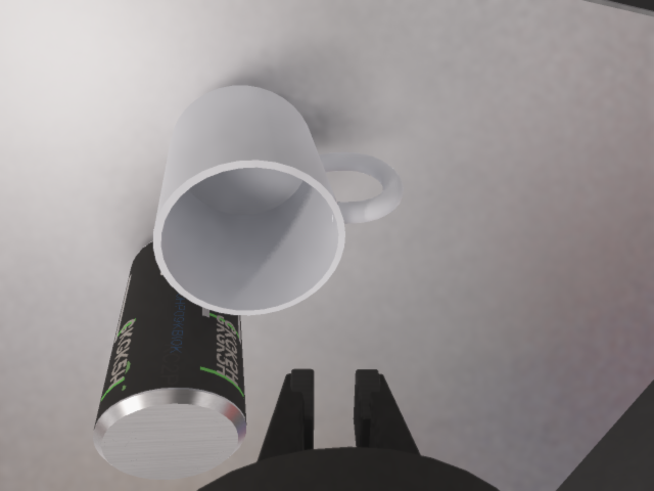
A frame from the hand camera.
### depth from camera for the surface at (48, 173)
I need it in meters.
0.255 meters

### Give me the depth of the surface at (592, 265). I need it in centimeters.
37.7 centimeters

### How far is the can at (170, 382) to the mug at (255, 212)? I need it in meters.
0.119 meters

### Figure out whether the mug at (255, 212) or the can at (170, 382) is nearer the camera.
the can

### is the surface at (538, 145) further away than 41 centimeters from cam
nope

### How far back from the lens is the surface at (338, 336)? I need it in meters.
0.372 meters

